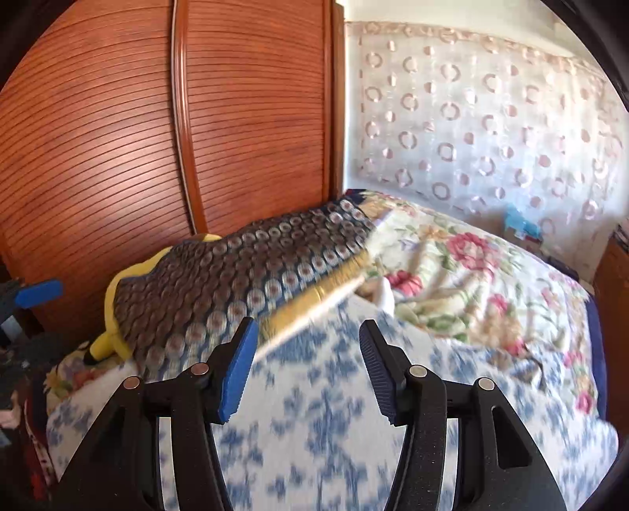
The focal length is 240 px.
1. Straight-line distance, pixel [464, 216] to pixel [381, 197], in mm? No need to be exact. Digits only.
914
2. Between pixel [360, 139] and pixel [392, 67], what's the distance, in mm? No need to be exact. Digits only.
733
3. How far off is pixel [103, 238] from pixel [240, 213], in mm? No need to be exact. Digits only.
505
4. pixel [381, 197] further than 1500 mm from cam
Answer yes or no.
No
